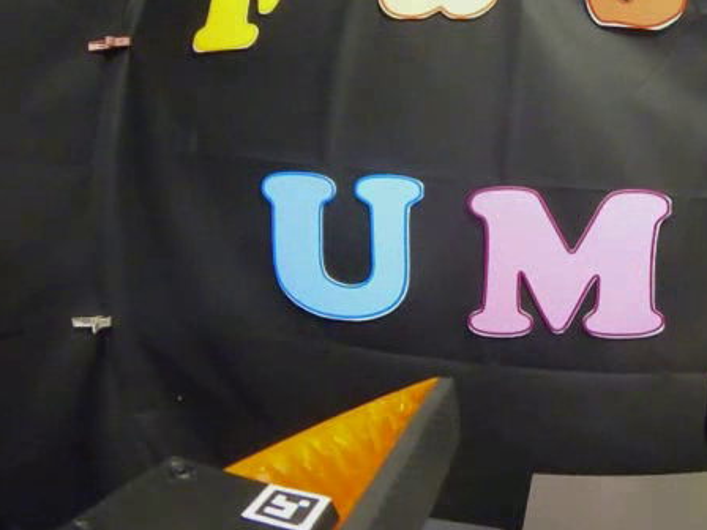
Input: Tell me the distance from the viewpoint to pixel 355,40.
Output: approx. 37.0 cm
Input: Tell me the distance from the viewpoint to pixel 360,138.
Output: approx. 37.3 cm
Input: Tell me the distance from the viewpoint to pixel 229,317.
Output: approx. 45.0 cm
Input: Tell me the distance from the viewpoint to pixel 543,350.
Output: approx. 34.0 cm
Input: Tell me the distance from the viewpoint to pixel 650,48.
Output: approx. 27.2 cm
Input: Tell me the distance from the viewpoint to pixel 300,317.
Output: approx. 41.9 cm
